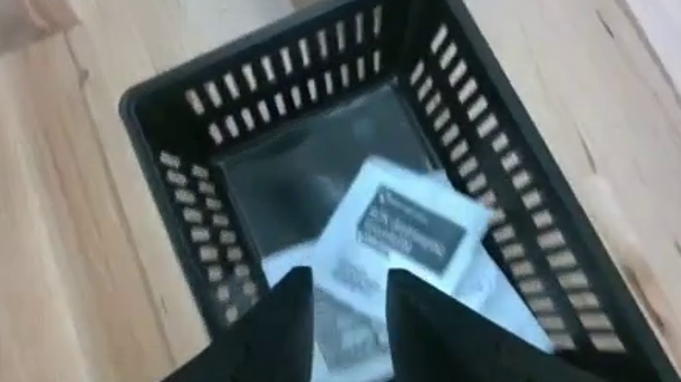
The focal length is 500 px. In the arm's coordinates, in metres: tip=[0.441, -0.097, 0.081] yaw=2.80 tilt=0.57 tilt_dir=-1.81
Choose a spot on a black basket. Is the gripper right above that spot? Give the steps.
Black basket: pixel (389, 36)
Spot straight below the gripper: (344, 293)
Error right in the picture: about 0.016 m
Error up in the picture: about 0.089 m
Picture right, in the arm's axes = (cos(yaw), sin(yaw)) = (cos(2.80), sin(2.80)) = (-0.942, 0.335)
Picture up, in the arm's axes = (-sin(yaw), cos(yaw)) = (-0.335, -0.942)
Move = error right * picture right + error up * picture up = 0.016 * (-0.942, 0.335) + 0.089 * (-0.335, -0.942) = (-0.045, -0.078) m
Target = tip + move = (0.441, -0.097) + (-0.045, -0.078) = (0.396, -0.175) m
Length of the move = sqrt((-0.045)^2 + (-0.078)^2) = 0.090 m
Lined up (within 0.02 m)? 0.090 >= 0.02, so no
